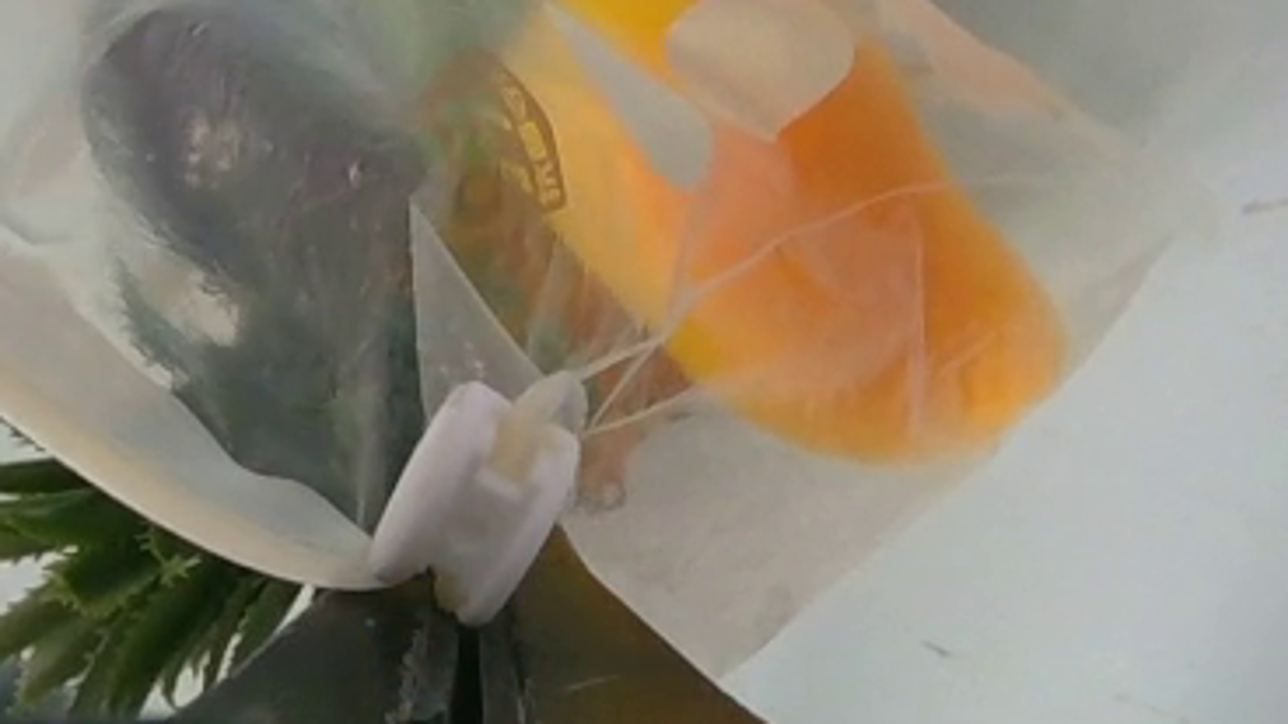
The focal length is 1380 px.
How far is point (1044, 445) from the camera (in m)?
0.341
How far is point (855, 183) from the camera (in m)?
0.237
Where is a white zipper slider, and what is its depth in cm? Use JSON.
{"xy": [477, 484], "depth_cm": 11.5}
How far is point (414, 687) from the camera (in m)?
0.086
